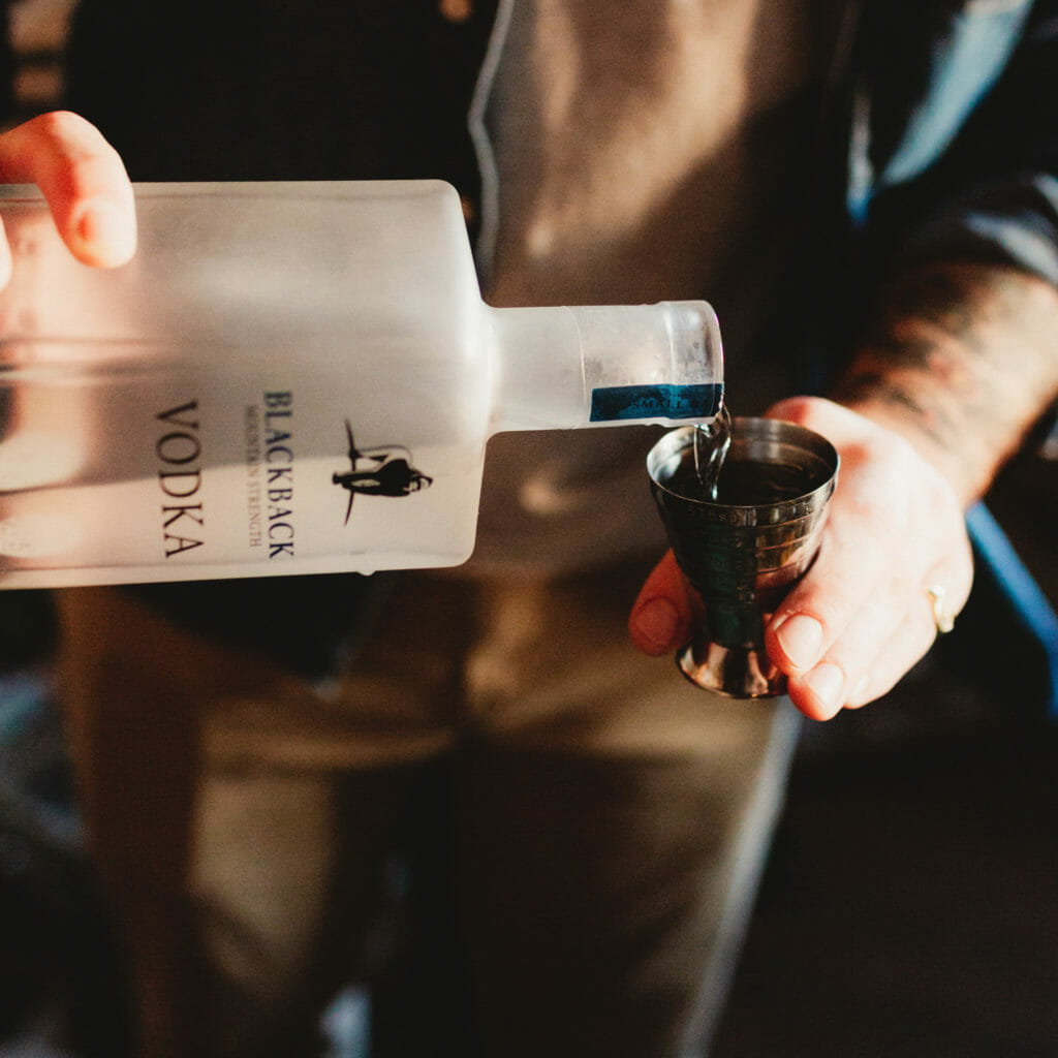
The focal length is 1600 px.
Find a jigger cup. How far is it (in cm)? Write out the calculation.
Position in the image: (742, 540)
Edges: (727, 695), (756, 421)
Size in the image = √((756 - 727)² + (695 - 421)²) = 276 px
True size ≈ 6.3 cm
Distance from the camera = focal length × true size / size in the image = 1600 × 6.3 / 276 = 36.5 cm
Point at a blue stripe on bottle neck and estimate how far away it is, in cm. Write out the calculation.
Position in the image: (656, 402)
Edges: (591, 405), (722, 398)
Size in the image = √((722 - 591)² + (405 - 398)²) = 131 px
True size ≈ 2.8 cm
Distance from the camera = focal length × true size / size in the image = 1600 × 2.8 / 131 = 34.2 cm
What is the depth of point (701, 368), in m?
0.344
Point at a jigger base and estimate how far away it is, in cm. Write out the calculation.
Position in the image: (730, 670)
Edges: (676, 655), (785, 686)
Size in the image = √((785 - 676)² + (686 - 655)²) = 113 px
True size ≈ 2.7 cm
Distance from the camera = focal length × true size / size in the image = 1600 × 2.7 / 113 = 38.2 cm
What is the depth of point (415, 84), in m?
0.446
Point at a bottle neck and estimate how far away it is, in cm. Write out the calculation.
Position in the image: (605, 365)
Edges: (493, 371), (721, 361)
Size in the image = √((721 - 493)² + (371 - 361)²) = 228 px
True size ≈ 5.0 cm
Distance from the camera = focal length × true size / size in the image = 1600 × 5.0 / 228 = 35.1 cm
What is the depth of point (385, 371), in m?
0.333
